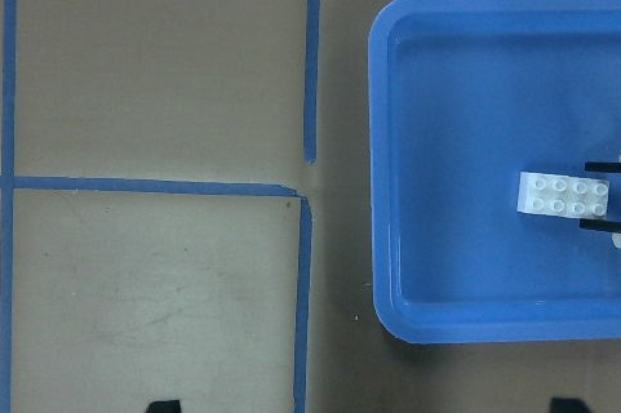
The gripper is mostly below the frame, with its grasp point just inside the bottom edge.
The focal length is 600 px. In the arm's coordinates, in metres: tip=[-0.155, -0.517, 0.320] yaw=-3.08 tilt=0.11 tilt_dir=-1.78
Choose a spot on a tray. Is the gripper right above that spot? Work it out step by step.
Tray: at (497, 85)
Spot straight below the gripper: (329, 258)
Error right in the picture: about 0.138 m
Error up in the picture: about 0.138 m
Picture right, in the arm's axes = (cos(yaw), sin(yaw)) = (cos(-3.08), sin(-3.08)) = (-0.998, -0.062)
Picture up, in the arm's axes = (-sin(yaw), cos(yaw)) = (0.062, -0.998)
Move = error right * picture right + error up * picture up = 0.138 * (-0.998, -0.062) + 0.138 * (0.062, -0.998) = (-0.129, -0.146) m
Target = tip + move = (-0.155, -0.517) + (-0.129, -0.146) = (-0.284, -0.663) m
Length of the move = sqrt((-0.129)^2 + (-0.146)^2) = 0.195 m
Lined up (within 0.02 m)? 0.195 >= 0.02, so no
